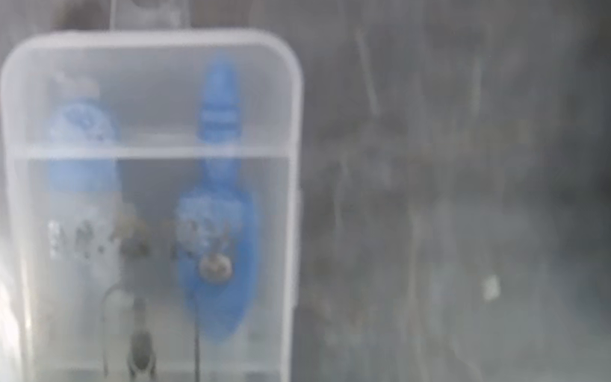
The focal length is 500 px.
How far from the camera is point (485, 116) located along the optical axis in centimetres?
9.2

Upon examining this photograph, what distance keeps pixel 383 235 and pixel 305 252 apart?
0.044 ft

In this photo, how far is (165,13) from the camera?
76 mm

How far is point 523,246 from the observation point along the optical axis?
0.100 meters

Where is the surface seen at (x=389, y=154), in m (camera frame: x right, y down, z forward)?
(0.012, -0.006, 0.090)

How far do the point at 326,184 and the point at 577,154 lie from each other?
40 millimetres

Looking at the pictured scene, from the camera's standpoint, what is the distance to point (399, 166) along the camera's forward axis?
0.091m

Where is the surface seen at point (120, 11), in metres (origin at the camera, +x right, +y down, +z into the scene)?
(-0.029, -0.027, 0.074)

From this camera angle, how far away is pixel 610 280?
0.105 m

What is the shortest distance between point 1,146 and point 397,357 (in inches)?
3.12

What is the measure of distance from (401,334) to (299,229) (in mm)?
27

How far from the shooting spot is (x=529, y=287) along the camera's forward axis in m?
0.103

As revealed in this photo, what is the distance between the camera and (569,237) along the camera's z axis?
101 millimetres

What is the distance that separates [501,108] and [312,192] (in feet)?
0.104

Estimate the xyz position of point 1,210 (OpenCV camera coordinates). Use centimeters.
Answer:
(-5.3, 0.3, 7.8)

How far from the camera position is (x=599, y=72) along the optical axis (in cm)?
9.4

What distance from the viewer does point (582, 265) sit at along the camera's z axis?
10.3 cm

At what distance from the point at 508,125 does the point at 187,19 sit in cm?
5.4
